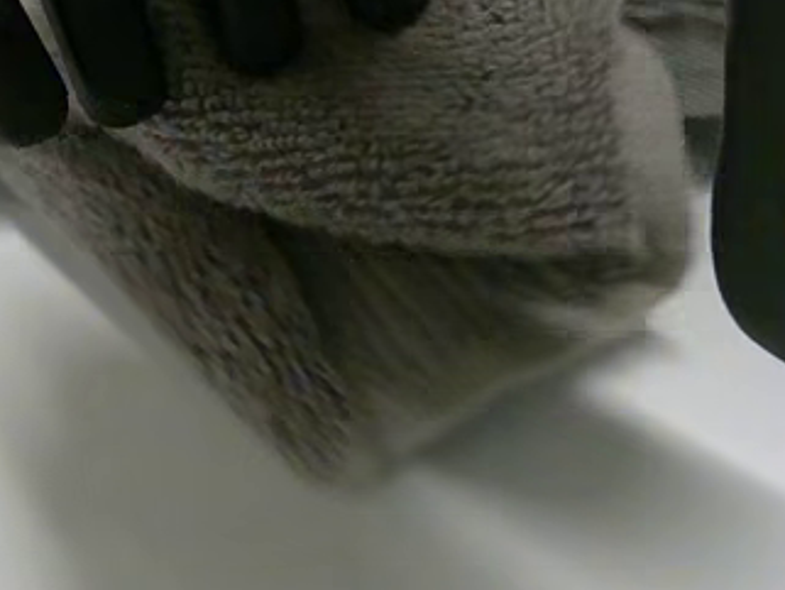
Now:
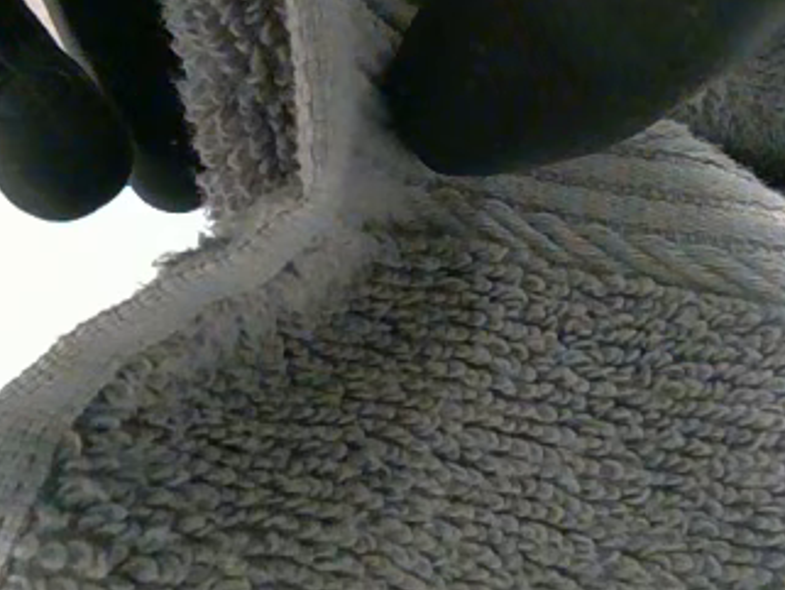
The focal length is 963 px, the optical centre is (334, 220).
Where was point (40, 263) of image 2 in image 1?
out of view
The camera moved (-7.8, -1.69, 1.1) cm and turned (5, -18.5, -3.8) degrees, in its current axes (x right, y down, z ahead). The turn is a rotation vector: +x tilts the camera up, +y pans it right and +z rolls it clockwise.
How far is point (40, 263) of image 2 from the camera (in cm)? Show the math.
Same point in image 1: out of view, so can't triangulate
Estimated depth ~ 56.1 cm
